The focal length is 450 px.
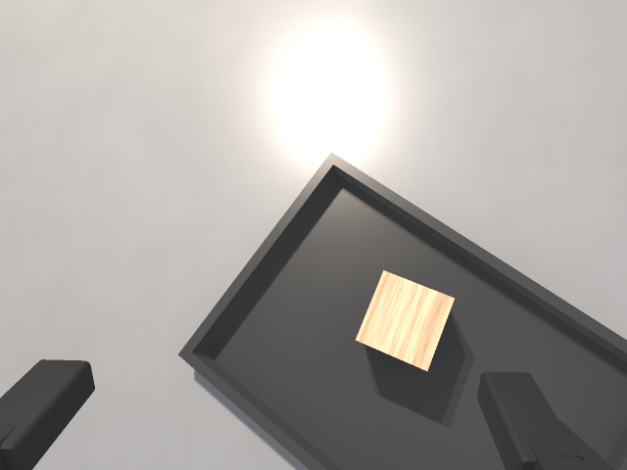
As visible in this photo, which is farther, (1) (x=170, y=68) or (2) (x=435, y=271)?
(1) (x=170, y=68)

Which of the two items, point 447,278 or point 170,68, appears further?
point 170,68

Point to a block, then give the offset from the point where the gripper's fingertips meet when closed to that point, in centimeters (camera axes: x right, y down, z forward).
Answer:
(405, 320), offset (4.4, 0.6, 9.3)

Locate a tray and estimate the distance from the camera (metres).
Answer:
(387, 400), 0.211 metres

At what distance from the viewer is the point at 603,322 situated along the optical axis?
201mm

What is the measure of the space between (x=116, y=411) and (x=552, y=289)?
23.0 centimetres

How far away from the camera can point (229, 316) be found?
0.776ft

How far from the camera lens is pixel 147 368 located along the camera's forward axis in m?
0.244

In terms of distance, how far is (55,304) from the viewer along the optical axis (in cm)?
26.5

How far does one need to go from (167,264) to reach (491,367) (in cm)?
17.8

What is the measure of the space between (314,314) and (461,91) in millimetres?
146

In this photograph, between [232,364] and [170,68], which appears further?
[170,68]

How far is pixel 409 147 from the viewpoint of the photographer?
9.52 inches

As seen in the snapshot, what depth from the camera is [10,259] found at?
27.8 centimetres

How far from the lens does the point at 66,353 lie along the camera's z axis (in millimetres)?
256

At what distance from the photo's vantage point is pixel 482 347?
207 millimetres

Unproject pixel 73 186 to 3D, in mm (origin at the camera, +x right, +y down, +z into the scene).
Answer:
(-143, -29, 281)

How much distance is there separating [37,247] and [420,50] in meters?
0.251

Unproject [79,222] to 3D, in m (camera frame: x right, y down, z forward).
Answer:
(-0.136, -0.007, 0.274)
